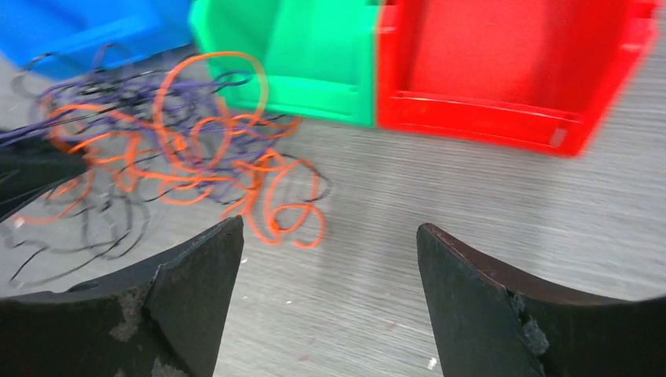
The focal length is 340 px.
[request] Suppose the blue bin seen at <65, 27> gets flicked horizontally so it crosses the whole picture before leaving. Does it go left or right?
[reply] Right
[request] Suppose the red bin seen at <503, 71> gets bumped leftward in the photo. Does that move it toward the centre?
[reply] Yes
